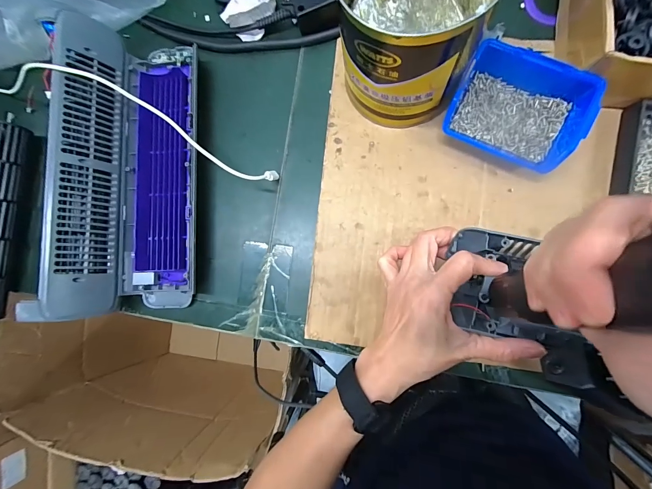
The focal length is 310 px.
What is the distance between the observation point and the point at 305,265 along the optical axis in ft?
1.056

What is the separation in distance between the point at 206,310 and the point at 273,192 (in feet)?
0.487

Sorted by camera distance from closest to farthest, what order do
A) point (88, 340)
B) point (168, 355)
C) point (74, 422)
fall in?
point (74, 422) → point (88, 340) → point (168, 355)

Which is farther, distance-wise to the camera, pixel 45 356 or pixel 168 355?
pixel 168 355

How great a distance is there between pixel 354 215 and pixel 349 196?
0.021 metres

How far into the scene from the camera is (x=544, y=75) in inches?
10.88

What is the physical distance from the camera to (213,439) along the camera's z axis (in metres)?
0.605

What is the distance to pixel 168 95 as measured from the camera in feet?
1.126

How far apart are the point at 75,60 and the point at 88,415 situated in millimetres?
686

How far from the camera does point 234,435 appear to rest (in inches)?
24.51

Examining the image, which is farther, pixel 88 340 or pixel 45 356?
pixel 88 340

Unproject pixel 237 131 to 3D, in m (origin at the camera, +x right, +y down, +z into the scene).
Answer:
(-0.099, -0.127, 0.344)

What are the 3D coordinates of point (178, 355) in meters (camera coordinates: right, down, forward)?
(-0.477, 0.358, 0.986)

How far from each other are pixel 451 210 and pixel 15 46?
0.507 meters

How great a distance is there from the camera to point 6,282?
34.3cm

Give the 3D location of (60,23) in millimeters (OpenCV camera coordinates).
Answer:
(-256, -214, 295)

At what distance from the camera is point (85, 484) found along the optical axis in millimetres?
778

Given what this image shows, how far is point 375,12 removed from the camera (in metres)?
0.275

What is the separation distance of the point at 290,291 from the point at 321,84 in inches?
8.94

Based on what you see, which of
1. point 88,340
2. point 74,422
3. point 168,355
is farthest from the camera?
point 168,355

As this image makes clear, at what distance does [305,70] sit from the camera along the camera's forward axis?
13.48 inches

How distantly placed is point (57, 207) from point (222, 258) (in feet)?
0.502

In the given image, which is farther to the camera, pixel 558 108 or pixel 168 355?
pixel 168 355
